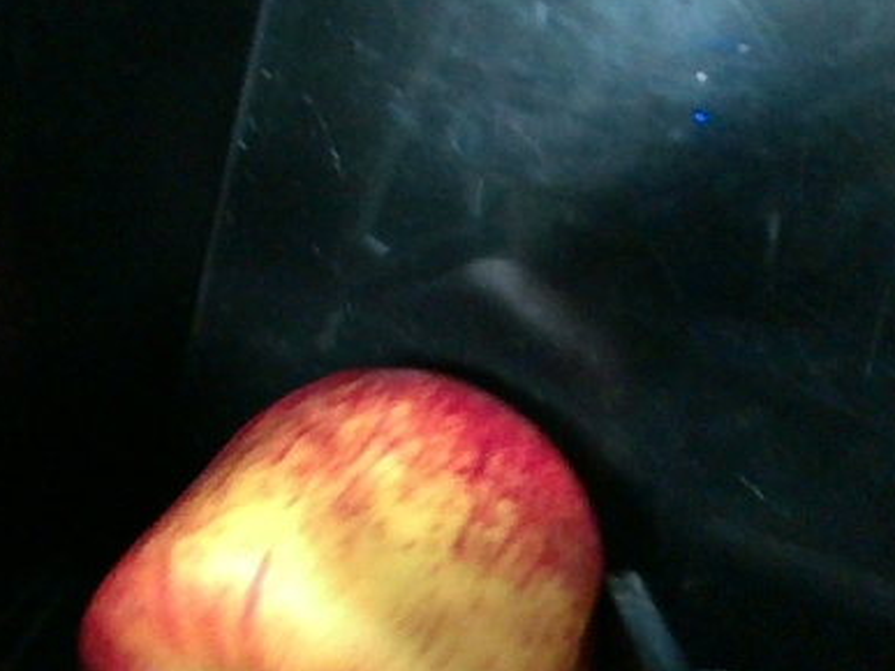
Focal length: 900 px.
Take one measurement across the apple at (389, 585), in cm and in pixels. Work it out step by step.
Real span ≈ 7.3 cm
Edge pixels: (100, 585), (597, 585)
Span in pixels = 597 - 100 = 497 px
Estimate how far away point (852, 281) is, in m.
0.137
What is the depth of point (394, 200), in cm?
15.8
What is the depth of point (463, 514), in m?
0.122
